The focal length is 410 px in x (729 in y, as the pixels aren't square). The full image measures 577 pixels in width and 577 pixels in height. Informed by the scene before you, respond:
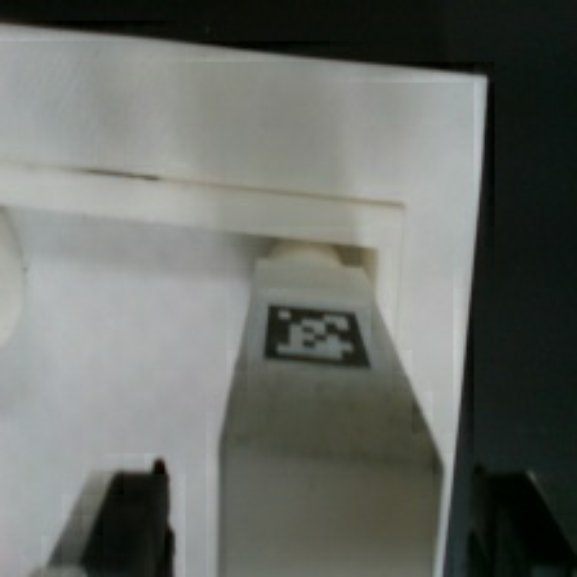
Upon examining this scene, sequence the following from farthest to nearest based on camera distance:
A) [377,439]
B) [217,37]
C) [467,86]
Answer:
1. [217,37]
2. [467,86]
3. [377,439]

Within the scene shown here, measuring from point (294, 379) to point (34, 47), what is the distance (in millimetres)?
91

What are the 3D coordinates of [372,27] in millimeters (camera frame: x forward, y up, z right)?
(134, 48, 26)

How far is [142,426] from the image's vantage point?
0.152 m

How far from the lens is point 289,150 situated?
0.113 metres

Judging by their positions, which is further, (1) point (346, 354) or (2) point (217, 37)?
(2) point (217, 37)

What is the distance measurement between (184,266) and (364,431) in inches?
3.79

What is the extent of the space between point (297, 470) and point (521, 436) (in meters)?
0.132

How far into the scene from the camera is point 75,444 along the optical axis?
0.502 ft

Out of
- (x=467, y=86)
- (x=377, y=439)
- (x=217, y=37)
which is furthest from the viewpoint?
(x=217, y=37)

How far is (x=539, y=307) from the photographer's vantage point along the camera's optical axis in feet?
0.485

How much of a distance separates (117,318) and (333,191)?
84 millimetres

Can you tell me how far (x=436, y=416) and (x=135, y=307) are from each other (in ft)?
0.340

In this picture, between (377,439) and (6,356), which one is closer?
(377,439)

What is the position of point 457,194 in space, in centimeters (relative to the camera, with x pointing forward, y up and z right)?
(11.4, 1.4, 4.6)

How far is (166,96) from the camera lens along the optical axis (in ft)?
0.362

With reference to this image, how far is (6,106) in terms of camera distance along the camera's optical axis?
111 millimetres

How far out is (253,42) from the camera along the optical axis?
0.135 meters

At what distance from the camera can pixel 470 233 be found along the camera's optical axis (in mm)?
115

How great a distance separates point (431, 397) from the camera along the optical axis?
12.3 centimetres

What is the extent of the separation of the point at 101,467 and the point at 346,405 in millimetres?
122

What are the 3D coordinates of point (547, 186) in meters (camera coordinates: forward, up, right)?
(0.142, 0.019, 0.088)
